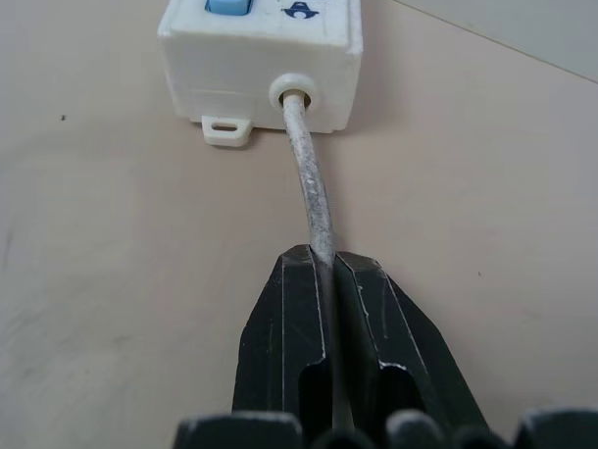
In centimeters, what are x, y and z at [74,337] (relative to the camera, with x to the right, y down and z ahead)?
(-5.9, 3.0, 10.0)

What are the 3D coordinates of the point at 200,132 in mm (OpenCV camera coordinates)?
(-35, -33, 137)

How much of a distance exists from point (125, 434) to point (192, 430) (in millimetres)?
56

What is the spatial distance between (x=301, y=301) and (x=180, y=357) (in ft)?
0.157

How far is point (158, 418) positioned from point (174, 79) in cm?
9.8

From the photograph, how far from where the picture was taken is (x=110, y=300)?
0.347 feet

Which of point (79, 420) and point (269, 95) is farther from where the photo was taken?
point (269, 95)

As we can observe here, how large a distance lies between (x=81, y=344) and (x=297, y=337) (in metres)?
0.068

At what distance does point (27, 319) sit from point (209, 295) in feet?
0.158

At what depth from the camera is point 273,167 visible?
0.130 metres

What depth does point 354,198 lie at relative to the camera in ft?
0.412

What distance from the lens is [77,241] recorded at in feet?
0.373

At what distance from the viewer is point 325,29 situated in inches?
4.57

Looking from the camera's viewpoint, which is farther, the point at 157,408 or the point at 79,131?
the point at 79,131

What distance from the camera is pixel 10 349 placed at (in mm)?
97

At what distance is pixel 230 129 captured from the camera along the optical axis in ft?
0.442

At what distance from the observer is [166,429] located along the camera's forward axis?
91 mm

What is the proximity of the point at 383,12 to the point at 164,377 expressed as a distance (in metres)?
0.187

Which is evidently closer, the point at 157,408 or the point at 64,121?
the point at 157,408

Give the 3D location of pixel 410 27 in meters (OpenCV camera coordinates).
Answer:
(0.053, -0.095, 0.185)

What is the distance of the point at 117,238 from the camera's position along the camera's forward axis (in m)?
0.115
